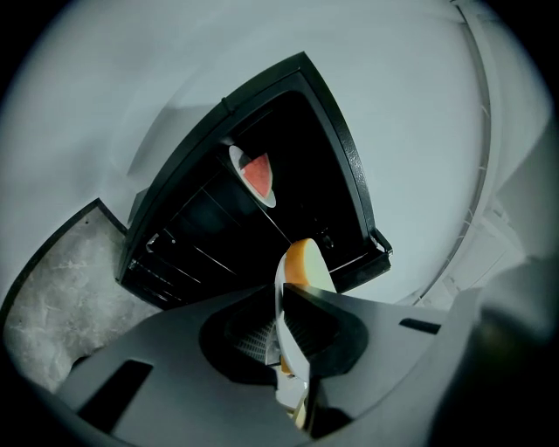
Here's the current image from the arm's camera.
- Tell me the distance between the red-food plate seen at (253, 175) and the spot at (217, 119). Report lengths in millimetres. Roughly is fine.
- ~127 millimetres.
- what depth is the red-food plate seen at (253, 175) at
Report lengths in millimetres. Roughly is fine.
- ~244 millimetres.
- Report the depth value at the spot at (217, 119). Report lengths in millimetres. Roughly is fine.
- ~123 millimetres.
